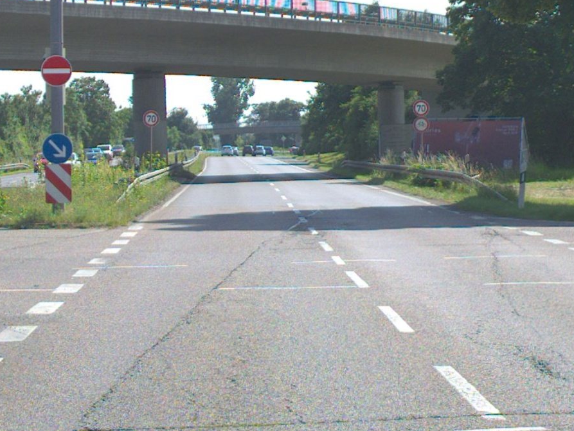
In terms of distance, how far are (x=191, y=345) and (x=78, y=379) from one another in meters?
2.65

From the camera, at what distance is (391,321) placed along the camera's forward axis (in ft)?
63.0

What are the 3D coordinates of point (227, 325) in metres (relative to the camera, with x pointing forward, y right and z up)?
(18.98, -0.51, -0.94)

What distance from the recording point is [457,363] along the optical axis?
612 inches

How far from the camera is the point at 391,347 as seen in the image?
1679cm

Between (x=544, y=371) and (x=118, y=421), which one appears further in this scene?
(x=544, y=371)

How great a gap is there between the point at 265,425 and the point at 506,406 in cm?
167

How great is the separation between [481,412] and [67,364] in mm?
3964

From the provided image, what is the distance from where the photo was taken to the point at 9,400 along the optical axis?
13.3 m

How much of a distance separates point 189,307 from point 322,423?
8.91 metres

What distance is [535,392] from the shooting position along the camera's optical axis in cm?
1380

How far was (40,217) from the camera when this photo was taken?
42.0 meters

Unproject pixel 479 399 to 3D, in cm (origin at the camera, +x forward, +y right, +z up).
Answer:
(1337, 117, -110)

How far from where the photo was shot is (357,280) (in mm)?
25394

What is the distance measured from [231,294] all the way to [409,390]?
29.8ft

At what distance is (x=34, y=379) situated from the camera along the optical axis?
14.5 meters

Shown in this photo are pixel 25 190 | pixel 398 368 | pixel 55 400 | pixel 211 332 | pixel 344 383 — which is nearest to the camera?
pixel 55 400

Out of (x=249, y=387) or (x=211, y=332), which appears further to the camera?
(x=211, y=332)

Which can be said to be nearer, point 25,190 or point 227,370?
point 227,370

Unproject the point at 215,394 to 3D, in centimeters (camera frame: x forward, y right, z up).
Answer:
(1350, -44, -108)

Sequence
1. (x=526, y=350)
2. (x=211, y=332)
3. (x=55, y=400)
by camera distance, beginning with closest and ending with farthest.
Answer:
(x=55, y=400)
(x=526, y=350)
(x=211, y=332)

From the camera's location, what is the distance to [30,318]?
785 inches

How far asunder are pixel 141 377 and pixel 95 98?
1113 inches
